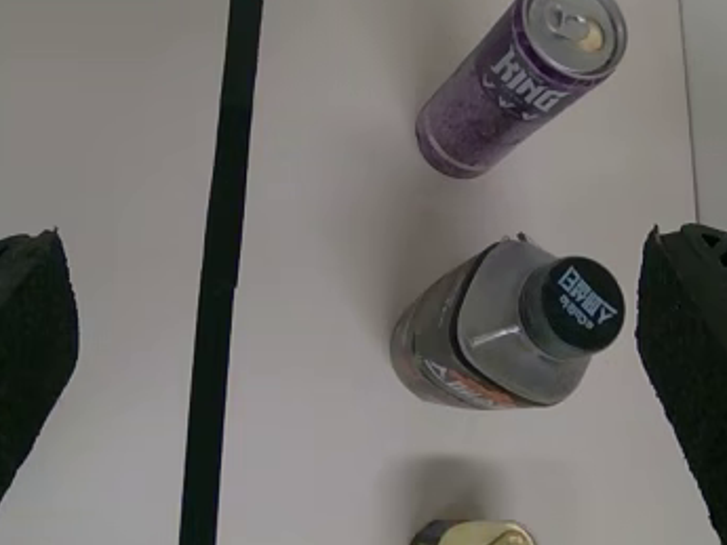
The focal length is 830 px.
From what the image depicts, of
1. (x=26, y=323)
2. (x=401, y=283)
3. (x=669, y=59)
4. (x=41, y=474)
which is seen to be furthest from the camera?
(x=669, y=59)

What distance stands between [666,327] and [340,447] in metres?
0.370

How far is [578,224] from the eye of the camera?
1.711 feet

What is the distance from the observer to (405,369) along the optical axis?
17.69 inches

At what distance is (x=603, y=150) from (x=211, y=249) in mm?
263

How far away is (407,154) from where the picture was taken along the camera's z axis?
1.642ft

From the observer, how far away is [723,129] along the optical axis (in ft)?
1.734

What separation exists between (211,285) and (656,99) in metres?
0.329

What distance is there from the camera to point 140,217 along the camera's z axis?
45.2 cm

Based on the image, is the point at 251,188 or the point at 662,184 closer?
the point at 251,188

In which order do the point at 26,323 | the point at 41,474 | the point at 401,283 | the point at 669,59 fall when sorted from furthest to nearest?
the point at 669,59
the point at 401,283
the point at 41,474
the point at 26,323

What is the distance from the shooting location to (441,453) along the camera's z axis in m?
0.469

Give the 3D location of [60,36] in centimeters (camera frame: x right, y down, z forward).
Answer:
(-16.8, -13.2, 46.0)

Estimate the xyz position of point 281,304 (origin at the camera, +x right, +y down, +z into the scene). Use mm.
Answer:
(-44, 16, 462)

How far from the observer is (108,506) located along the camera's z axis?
421 millimetres

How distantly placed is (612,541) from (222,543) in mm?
222

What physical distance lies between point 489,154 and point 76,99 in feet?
0.755

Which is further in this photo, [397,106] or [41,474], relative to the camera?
[397,106]

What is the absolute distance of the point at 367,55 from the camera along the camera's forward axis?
1.663 feet

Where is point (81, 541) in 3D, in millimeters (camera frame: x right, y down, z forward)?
(-134, 128, 416)

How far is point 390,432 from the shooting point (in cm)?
46.4

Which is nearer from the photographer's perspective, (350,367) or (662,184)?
(350,367)

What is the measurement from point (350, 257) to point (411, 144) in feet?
0.271
